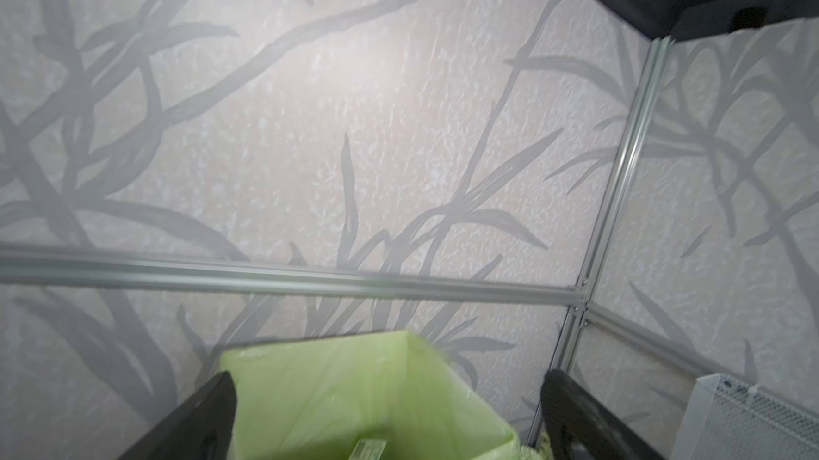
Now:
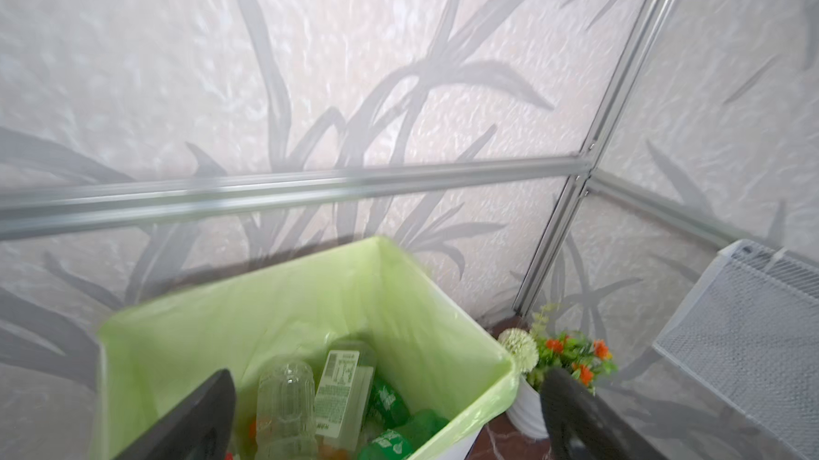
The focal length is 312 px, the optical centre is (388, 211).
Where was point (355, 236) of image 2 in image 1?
[386, 330]
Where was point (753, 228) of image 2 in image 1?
[731, 365]
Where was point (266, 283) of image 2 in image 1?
[323, 351]
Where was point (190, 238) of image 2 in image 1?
[270, 311]
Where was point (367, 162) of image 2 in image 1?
[402, 270]
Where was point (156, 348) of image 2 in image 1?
[241, 386]
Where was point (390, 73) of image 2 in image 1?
[425, 211]
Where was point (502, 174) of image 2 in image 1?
[508, 295]
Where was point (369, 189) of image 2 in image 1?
[402, 291]
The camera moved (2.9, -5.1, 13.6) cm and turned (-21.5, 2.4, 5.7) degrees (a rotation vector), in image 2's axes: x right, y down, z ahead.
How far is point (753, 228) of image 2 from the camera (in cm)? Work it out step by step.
Same point in image 1: (731, 365)
Lens distortion: small, but non-square pixels can throw off triangulation
Depth by eye ≈ 47.1 cm
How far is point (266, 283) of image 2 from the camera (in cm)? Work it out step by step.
Same point in image 1: (323, 351)
Lens distortion: small, but non-square pixels can throw off triangulation
Depth by eye ≈ 33.0 cm
